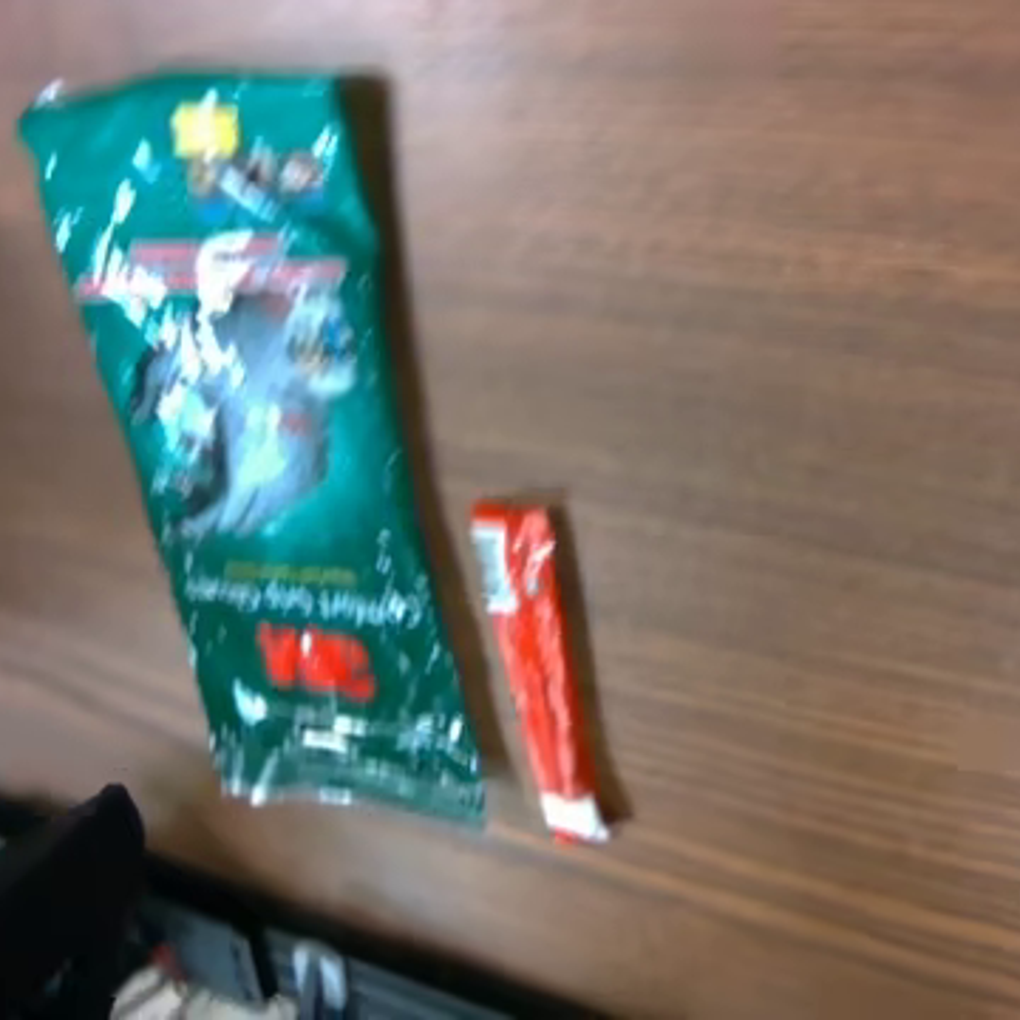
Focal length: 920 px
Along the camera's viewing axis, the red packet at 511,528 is 32.5 cm out.
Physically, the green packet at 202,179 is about 29.3 cm in length.
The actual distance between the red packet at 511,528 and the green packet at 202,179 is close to 15.2 cm.
